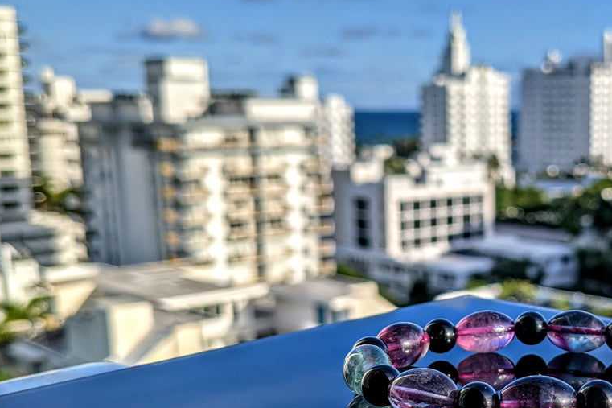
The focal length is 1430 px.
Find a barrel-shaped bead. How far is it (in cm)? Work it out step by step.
Location: (538, 403)
Edges: (499, 405), (575, 402)
Size in the image = √((575 - 499)² + (405 - 402)²) = 76 px
True size ≈ 1.3 cm
Distance = focal length · true size / size in the image = 1430 · 1.3 / 76 = 24.5 cm
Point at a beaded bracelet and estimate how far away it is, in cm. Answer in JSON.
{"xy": [535, 390], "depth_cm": 24.1}
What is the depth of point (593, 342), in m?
0.300
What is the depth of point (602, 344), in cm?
30.6
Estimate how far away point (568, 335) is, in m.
0.299
